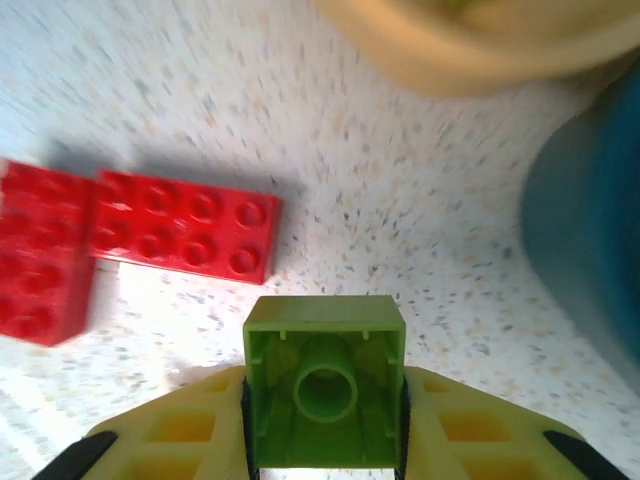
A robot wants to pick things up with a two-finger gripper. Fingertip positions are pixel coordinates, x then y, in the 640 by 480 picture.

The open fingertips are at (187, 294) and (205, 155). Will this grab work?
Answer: Yes

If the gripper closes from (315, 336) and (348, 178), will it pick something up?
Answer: No

